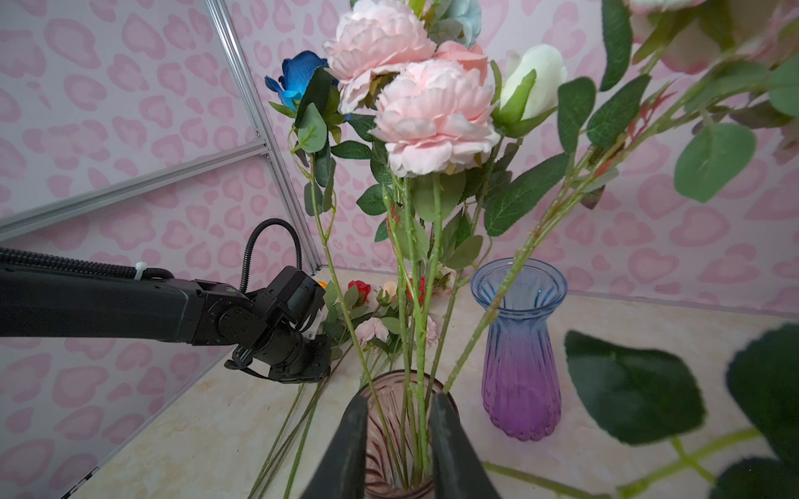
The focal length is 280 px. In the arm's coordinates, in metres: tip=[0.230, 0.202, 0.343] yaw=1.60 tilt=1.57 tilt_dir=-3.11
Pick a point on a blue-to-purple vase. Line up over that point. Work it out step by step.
Blue-to-purple vase: pixel (518, 345)
Where the gripper would land: below the picture
Error right in the picture ≈ 0.103 m
Error up in the picture ≈ 0.176 m
Picture right, in the arm's axes = (cos(yaw), sin(yaw)) = (cos(1.60), sin(1.60)) = (-0.029, 1.000)
Picture up, in the arm's axes = (-sin(yaw), cos(yaw)) = (-1.000, -0.029)
Move = error right × picture right + error up × picture up = 0.103 × (-0.029, 1.000) + 0.176 × (-1.000, -0.029) = (-0.179, 0.098) m
Target = tip + move = (0.230, 0.202) + (-0.179, 0.098) = (0.051, 0.300) m
Distance to move = √((-0.179)² + 0.098²) = 0.204 m
Lined up before moving (within 0.02 m)? 0.204 ≥ 0.02, so no
